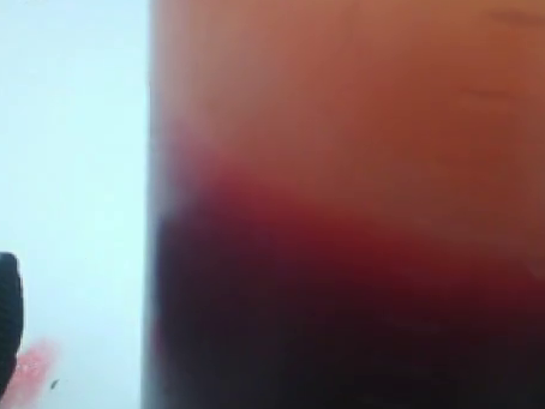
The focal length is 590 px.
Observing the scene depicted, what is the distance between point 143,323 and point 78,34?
181 mm

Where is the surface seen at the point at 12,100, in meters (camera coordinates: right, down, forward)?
(-0.096, -0.039, 0.215)

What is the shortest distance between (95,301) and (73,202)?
41 mm

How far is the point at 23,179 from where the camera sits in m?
0.177

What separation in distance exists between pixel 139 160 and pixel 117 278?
5.5 centimetres

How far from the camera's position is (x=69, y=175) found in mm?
182

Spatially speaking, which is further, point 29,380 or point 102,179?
point 102,179

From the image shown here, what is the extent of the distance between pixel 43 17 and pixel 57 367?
0.211 m

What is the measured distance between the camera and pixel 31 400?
121 millimetres

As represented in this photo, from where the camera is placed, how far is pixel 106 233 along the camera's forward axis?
6.40 inches

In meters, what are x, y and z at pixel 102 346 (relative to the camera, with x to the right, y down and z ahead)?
(-0.038, 0.031, 0.133)

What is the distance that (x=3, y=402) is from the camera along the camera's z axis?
0.392 ft

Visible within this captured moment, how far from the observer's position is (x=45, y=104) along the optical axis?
21.5 cm

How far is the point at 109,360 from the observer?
0.130 m

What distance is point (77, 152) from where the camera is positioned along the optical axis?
0.192 m

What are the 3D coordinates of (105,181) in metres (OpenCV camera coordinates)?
(-0.052, -0.007, 0.181)

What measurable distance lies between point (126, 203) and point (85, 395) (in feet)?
0.211

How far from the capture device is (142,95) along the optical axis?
0.754 feet

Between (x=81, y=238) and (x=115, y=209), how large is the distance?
0.049ft
